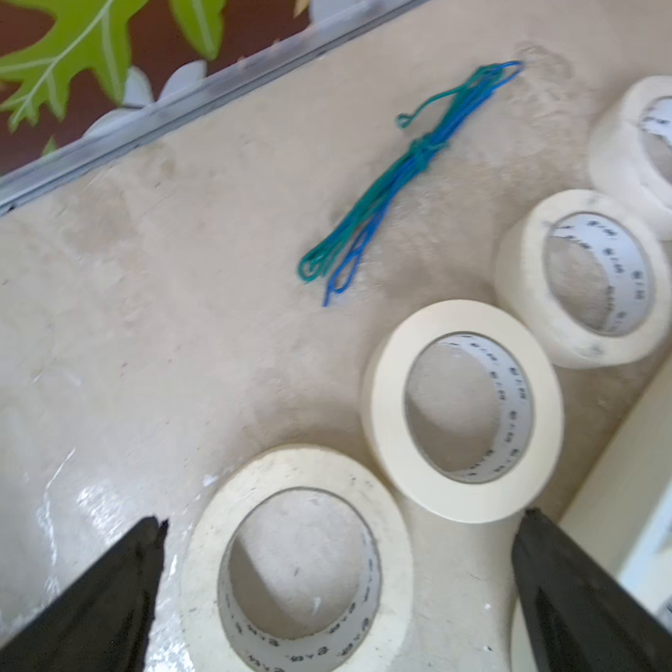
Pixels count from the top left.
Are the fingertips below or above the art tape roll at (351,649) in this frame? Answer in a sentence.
In the frame, the fingertips are above the art tape roll at (351,649).
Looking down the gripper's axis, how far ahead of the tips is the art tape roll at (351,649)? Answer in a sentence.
Moving straight along its axis, the tool tip reaches the level of the art tape roll at (351,649) after 4.7 cm.
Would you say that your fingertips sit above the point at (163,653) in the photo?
Yes.
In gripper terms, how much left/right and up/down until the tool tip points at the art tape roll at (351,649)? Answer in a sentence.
Lining the jaws up with the art tape roll at (351,649) requires a translation of 0.1 cm to the right and 14.4 cm down.
